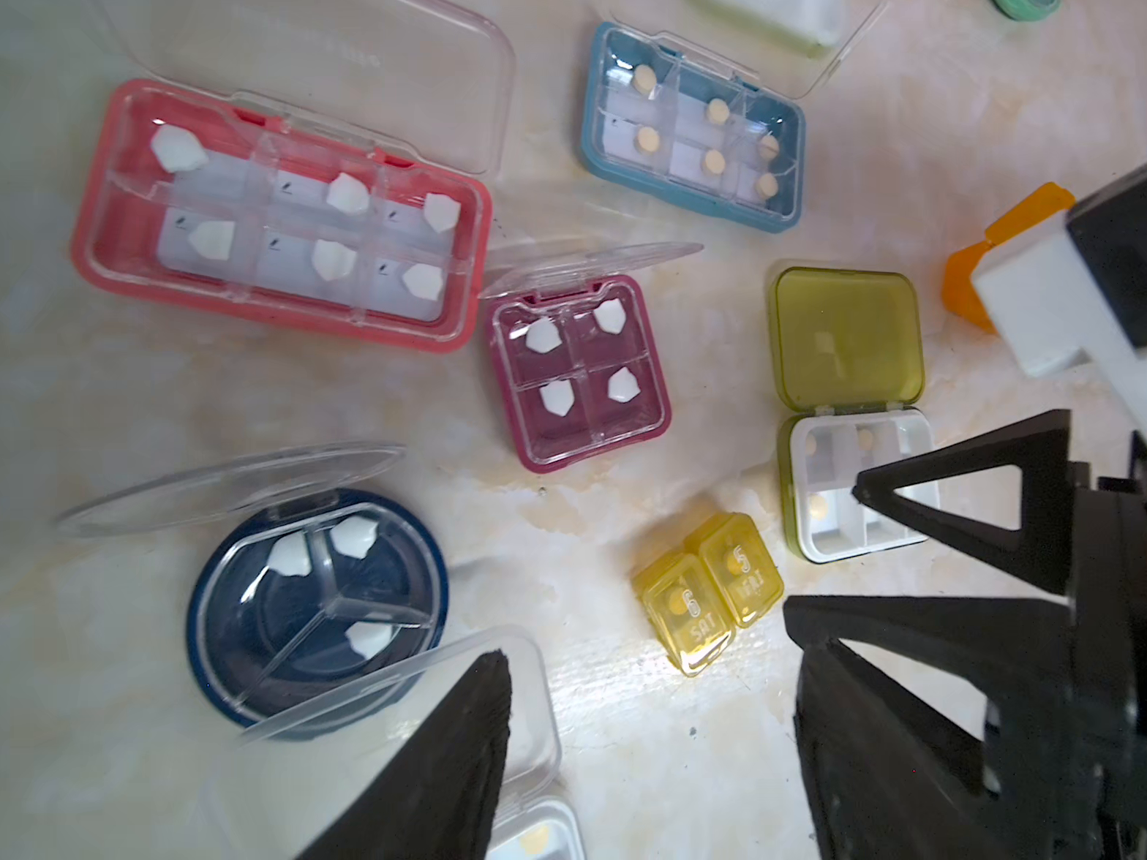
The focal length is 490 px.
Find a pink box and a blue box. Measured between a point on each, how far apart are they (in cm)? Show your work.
Pink box: at (277, 214), depth ≈ 17.1 cm
Blue box: at (693, 127), depth ≈ 24.0 cm
Gap in the image plane ≈ 16.5 cm
Depth gap = 24.0 - 17.1 = 6.9 cm
Straight-line distance = sqrt(gap in the image plane^2 + depth gap^2) = sqrt(16.5^2 + 6.9^2) = 17.9 cm
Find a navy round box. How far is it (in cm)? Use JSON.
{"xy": [316, 606], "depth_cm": 16.2}
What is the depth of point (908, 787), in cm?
6.3
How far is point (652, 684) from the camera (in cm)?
21.7
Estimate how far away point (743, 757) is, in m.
0.230
